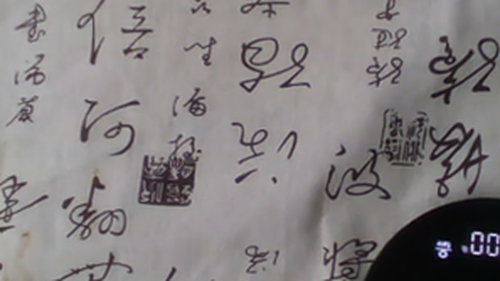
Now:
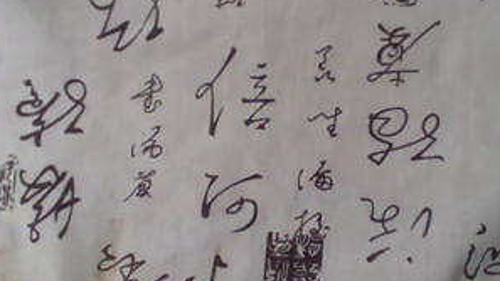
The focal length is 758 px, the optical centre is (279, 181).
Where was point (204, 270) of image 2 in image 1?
[83, 191]
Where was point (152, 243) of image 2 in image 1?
[33, 165]
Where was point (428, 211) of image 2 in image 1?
[294, 134]
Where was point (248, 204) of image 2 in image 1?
[125, 129]
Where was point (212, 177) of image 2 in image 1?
[92, 103]
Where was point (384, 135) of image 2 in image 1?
[256, 64]
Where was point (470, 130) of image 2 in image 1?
[335, 58]
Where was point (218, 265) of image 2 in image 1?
[96, 186]
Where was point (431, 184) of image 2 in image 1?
[298, 109]
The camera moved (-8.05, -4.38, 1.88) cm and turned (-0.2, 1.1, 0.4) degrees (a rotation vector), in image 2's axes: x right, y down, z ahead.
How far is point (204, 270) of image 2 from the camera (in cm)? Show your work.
Match in image 1: (83, 191)
Lens distortion: small
Corrected for the turn = (83, 191) rotated by (0.2, -1.1, -0.4) degrees = (67, 190)
Parallax in x = 67 - 204 = -137 px
Pixels from centre = 67 - 279 = -212 px
Depth = (focal length * move right - pixels from centre * move ahead) / parallax = (758 * (-8.05) - (-212) * 1.88) / (-137) = (-6101.9 - (-398.56)) / (-137) = -5703.34 / (-137) = 41.6 cm
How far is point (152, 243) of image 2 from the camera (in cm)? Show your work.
Match in image 1: (33, 165)
Lens distortion: small
Corrected for the turn = (33, 165) rotated by (0.2, -1.1, -0.4) degrees = (17, 164)
Parallax in x = 17 - 152 = -135 px
Pixels from centre = 17 - 279 = -262 px
Depth = (focal length * move right - pixels from centre * move ahead) / parallax = (758 * (-8.05) - (-262) * 1.88) / (-135) = (-6101.9 - (-492.56)) / (-135) = -5609.34 / (-135) = 41.6 cm
